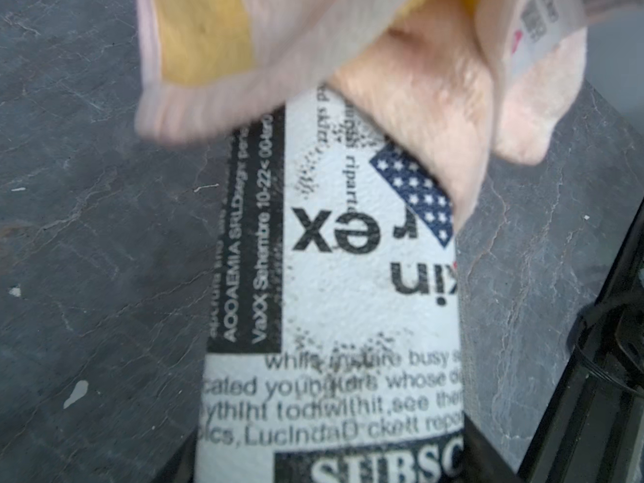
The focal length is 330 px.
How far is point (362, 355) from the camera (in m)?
0.07
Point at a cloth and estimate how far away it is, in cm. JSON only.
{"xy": [387, 15], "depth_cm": 6.9}
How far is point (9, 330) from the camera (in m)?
0.15
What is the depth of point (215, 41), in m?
0.09
